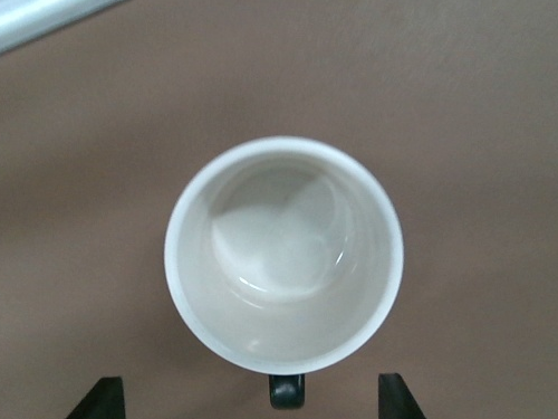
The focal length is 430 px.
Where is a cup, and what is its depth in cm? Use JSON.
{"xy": [284, 251], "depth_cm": 24.0}
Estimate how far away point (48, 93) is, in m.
0.250
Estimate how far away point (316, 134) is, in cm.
24.9
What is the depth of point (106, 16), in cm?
24.4
